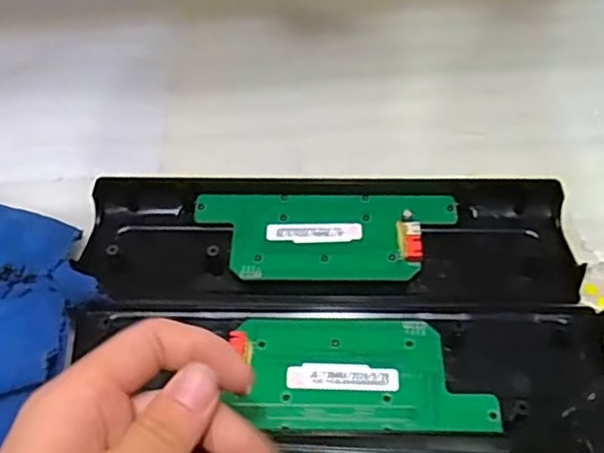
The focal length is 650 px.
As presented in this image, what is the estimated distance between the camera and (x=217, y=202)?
1.146ft

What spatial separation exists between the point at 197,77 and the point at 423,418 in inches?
10.52

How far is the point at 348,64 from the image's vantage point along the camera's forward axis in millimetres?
446

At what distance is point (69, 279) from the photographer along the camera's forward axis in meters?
0.315

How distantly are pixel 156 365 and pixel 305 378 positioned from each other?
84 mm

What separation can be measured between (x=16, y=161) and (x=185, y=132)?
0.101 metres

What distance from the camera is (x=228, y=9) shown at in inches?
18.83

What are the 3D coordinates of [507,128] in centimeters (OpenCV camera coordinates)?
(12.7, -6.1, 40.0)

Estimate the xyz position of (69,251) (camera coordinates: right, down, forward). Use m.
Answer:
(-0.118, 0.013, 0.329)

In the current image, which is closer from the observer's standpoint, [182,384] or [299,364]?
[182,384]

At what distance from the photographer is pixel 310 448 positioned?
0.876 ft

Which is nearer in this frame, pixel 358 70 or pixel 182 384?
pixel 182 384

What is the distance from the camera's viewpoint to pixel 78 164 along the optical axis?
384mm

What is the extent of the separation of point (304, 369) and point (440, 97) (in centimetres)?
21.8

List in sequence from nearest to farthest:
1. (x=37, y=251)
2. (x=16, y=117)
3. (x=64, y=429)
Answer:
(x=64, y=429) → (x=37, y=251) → (x=16, y=117)

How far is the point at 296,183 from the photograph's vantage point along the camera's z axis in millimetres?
352

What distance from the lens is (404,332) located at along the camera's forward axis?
0.983 ft

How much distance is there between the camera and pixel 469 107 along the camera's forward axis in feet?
1.359

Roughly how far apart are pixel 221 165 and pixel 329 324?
0.409 feet

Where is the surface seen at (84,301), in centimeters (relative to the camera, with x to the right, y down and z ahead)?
(-10.4, 3.6, 31.0)

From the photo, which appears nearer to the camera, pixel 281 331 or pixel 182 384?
pixel 182 384

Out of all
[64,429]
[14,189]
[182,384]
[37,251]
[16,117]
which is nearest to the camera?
[64,429]

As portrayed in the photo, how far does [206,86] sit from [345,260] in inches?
6.66
